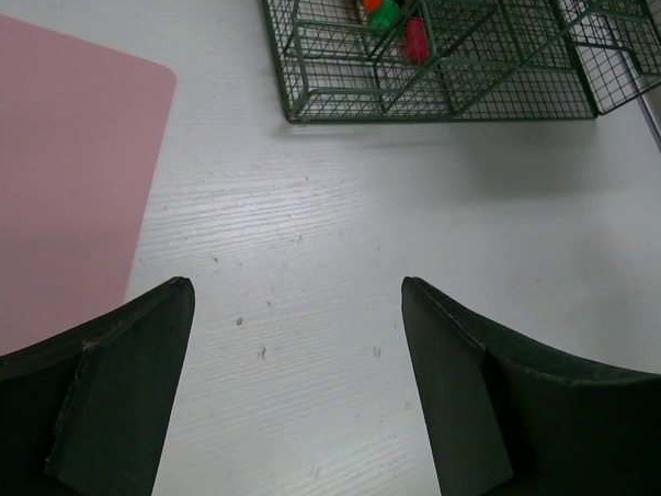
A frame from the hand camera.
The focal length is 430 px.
The approach-axis offset between the TCP and the pink sheet at (63, 114) is 172 mm.
The TCP must translate sideways to align with the pink sheet at (63, 114), by 167 mm to the left.
